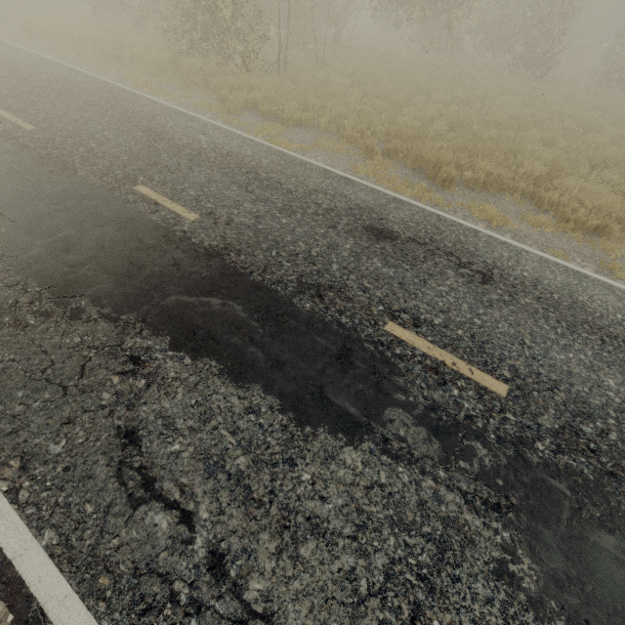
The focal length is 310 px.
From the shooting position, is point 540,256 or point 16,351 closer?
point 16,351

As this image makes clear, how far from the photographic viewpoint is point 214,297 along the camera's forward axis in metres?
3.98

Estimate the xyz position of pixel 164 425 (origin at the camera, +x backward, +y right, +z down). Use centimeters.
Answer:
(-291, -138, 105)

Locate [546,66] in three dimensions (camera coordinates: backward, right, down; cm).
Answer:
(-1791, 1340, -1407)

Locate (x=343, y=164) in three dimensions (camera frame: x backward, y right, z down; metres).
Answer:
(-7.88, 0.78, -3.73)

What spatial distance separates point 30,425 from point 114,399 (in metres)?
0.68

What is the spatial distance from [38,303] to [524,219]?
28.6 feet

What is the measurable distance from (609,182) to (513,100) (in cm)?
734

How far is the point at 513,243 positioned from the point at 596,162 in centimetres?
635

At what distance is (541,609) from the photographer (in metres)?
2.28

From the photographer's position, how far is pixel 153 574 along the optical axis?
2.24 meters

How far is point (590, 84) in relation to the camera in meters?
19.8

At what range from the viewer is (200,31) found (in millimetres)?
11367

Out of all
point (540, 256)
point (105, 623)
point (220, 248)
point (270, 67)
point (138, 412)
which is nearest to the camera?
point (105, 623)

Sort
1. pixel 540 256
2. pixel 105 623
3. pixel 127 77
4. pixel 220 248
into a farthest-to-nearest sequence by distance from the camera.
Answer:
pixel 127 77 > pixel 540 256 > pixel 220 248 > pixel 105 623

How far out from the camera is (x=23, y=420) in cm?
284

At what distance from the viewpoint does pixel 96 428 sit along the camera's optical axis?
2.84m

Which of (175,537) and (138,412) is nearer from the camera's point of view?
(175,537)

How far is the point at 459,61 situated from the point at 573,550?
25.3 meters

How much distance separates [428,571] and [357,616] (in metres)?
0.61

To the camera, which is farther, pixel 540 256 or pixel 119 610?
pixel 540 256

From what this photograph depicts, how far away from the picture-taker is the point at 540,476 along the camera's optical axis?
2.91m

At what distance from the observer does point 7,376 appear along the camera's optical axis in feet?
10.1
